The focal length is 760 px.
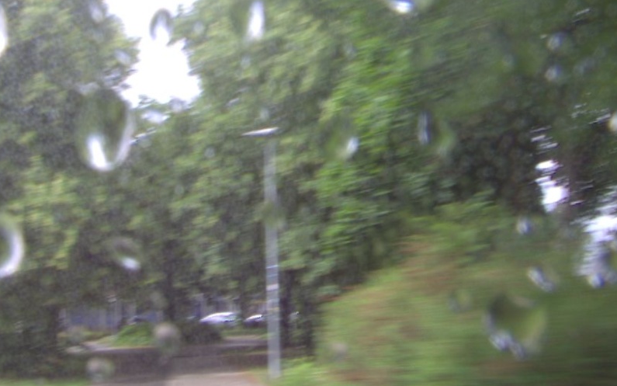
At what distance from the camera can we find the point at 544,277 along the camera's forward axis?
18.2 feet

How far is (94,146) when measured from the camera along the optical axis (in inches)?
713

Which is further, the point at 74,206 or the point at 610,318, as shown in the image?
the point at 74,206

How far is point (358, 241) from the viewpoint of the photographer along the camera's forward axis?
12.0 m

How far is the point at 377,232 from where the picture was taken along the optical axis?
11.5 m

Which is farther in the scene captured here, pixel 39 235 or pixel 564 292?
pixel 39 235

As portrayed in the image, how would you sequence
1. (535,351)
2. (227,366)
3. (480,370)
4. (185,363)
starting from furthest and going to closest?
(185,363) > (227,366) > (480,370) > (535,351)

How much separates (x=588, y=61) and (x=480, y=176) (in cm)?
1210

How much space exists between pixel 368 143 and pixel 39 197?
705 centimetres

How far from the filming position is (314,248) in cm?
1639

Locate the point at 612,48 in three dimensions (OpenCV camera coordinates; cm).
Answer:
(98, -44, 266)

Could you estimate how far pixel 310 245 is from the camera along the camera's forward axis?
1630cm

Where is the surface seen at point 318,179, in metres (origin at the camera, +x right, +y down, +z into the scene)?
(0.18, -0.25, 15.19)

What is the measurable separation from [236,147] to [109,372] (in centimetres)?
594

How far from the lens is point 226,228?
54.3ft

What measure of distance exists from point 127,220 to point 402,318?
37.9 ft

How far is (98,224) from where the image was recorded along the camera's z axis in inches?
641

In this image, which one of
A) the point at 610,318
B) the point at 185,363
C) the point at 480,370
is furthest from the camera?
the point at 185,363

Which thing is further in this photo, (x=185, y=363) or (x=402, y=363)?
(x=185, y=363)

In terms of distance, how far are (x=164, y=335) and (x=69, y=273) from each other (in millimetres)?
16127

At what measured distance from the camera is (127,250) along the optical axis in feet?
53.6

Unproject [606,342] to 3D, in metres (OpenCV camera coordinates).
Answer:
(1.75, 0.85, 4.58)

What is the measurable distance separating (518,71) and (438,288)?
12.3 feet
